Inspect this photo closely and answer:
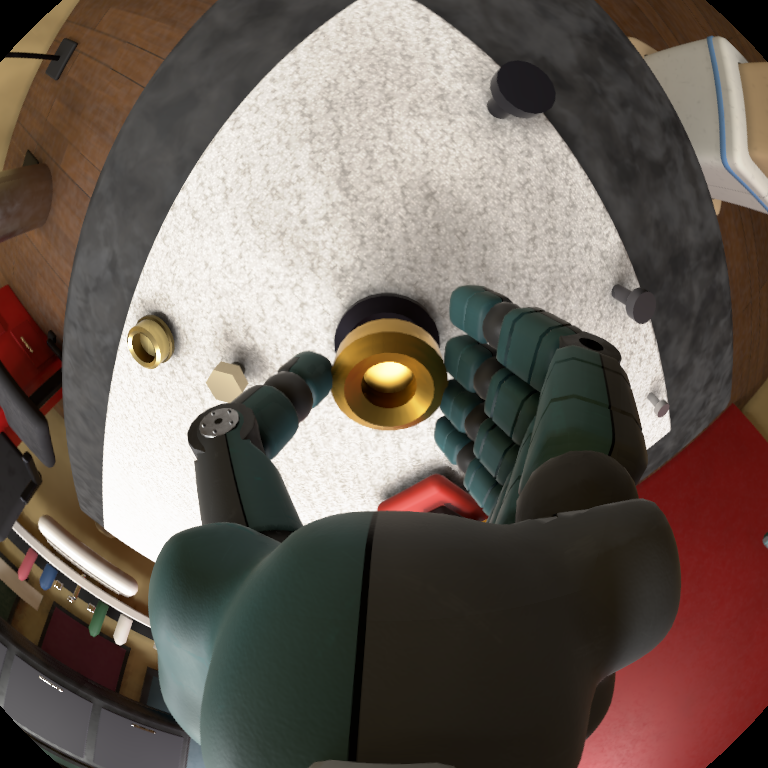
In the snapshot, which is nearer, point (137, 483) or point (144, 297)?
point (144, 297)

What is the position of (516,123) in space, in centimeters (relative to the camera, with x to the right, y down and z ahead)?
(9.2, -18.1, 14.0)

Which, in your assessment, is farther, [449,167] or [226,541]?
[449,167]

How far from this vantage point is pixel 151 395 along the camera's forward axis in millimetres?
284

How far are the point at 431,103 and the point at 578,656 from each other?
24.8cm

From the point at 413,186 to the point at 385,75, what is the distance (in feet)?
0.291

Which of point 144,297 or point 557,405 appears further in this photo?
point 144,297

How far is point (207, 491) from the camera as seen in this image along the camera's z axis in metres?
0.085

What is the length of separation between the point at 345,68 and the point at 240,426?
23.3cm

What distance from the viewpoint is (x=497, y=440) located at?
133 mm

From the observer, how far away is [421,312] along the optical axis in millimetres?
217

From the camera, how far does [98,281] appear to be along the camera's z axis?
0.707ft

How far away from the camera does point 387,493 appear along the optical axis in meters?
0.356

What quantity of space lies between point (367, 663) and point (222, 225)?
0.255m

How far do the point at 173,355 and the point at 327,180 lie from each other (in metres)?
0.221

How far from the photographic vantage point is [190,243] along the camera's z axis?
19.3 cm

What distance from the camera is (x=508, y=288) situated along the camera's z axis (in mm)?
212

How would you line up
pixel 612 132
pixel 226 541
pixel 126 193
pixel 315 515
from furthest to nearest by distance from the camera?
1. pixel 315 515
2. pixel 126 193
3. pixel 612 132
4. pixel 226 541

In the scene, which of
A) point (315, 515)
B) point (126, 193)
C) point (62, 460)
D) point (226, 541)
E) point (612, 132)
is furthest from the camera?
point (62, 460)

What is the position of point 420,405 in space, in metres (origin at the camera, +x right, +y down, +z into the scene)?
(0.021, 0.012, 0.174)

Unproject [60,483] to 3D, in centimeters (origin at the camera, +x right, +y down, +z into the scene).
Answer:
(-235.4, 72.4, 118.9)

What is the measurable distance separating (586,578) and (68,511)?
267.0cm

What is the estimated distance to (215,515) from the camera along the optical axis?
7.7cm
